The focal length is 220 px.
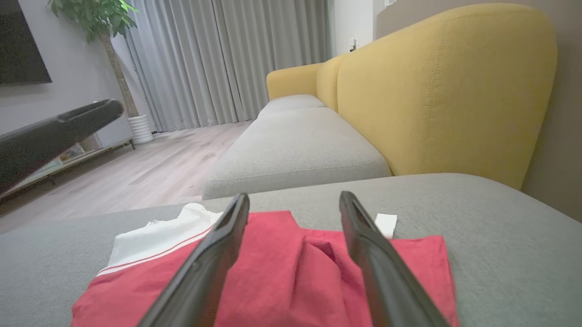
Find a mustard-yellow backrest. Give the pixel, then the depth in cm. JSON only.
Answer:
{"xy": [445, 91], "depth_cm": 46.6}

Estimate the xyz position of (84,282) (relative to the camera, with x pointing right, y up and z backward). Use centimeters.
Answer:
(-24.6, -12.0, -25.6)

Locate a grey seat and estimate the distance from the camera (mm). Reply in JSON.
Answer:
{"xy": [295, 150], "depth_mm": 691}

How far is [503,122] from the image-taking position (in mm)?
478

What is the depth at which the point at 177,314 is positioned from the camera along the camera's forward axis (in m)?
0.055

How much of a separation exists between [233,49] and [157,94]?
1385 mm

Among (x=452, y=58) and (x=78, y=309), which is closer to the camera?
(x=78, y=309)

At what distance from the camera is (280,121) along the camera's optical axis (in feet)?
3.716

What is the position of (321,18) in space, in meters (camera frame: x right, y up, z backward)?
(0.408, 2.239, -3.023)

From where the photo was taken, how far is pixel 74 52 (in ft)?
7.608

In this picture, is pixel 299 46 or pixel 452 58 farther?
pixel 299 46

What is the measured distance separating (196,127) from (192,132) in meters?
0.428

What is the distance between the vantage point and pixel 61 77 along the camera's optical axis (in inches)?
85.39

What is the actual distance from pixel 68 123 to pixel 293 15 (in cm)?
367.0

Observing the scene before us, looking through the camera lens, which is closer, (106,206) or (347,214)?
(347,214)

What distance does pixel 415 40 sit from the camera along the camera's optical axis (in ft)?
1.702

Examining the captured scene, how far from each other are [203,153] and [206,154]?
0.065 meters

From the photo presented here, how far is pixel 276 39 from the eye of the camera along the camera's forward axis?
313.2 centimetres

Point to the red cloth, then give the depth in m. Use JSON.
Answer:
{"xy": [291, 282], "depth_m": 0.160}

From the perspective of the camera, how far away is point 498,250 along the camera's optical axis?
0.234 meters
